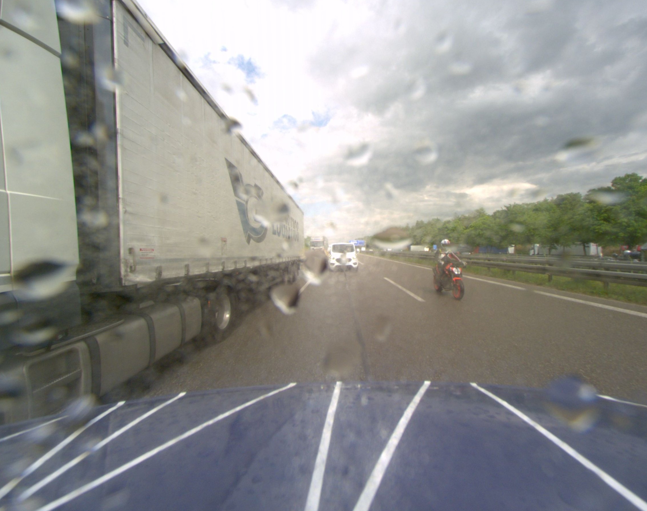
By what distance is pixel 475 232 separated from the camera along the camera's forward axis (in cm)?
6518

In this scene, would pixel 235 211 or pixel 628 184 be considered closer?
pixel 235 211

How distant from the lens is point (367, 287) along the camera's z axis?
1065 cm

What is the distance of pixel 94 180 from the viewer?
236cm

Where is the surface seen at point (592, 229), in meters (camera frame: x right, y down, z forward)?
(36.35, -3.55, 32.86)

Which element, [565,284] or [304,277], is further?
[304,277]

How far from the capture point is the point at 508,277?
10.9 metres

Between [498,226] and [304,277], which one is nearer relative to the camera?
[304,277]

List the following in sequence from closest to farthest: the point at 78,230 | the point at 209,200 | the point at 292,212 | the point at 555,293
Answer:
the point at 78,230 → the point at 209,200 → the point at 555,293 → the point at 292,212

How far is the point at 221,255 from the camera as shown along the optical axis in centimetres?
457

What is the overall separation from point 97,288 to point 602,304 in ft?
33.2

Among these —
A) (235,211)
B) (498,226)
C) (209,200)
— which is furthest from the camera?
(498,226)

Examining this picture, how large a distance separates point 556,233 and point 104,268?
218 ft

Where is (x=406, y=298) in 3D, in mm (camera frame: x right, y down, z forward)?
(2679, 1363, 8257)

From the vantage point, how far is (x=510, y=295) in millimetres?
7819

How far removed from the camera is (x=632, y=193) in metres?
32.1

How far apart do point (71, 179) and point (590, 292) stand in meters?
11.3

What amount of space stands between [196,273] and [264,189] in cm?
414

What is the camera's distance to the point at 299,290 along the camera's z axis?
429 inches

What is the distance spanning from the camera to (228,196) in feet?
16.0

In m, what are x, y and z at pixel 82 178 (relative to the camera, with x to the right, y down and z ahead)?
(-2.00, -0.65, 2.30)

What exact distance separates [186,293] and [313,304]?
4.15 metres

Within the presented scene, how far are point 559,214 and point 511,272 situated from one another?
178ft
